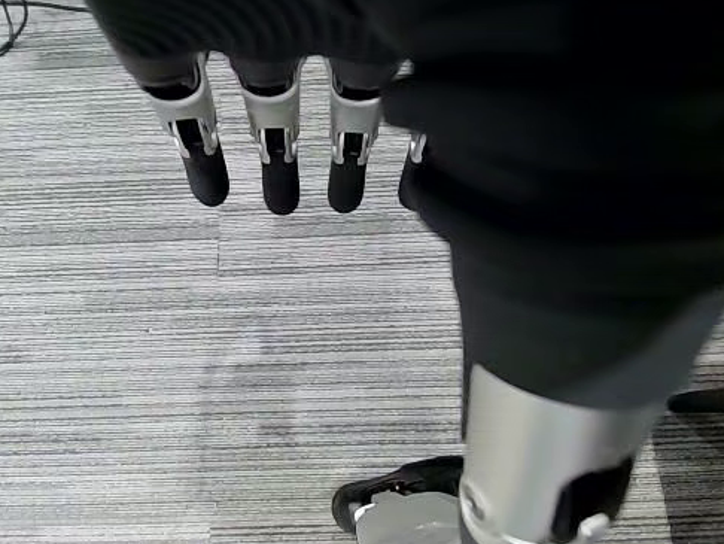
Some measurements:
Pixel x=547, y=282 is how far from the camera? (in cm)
It's roughly 6.9 centimeters from the lens.
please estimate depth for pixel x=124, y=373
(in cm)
Depth: 58.3 centimeters.
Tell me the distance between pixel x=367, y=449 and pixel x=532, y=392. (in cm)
roughly 51.6 centimeters
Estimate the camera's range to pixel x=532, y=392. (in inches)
Roughly 3.4 inches.
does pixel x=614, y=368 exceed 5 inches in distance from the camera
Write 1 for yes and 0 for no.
0
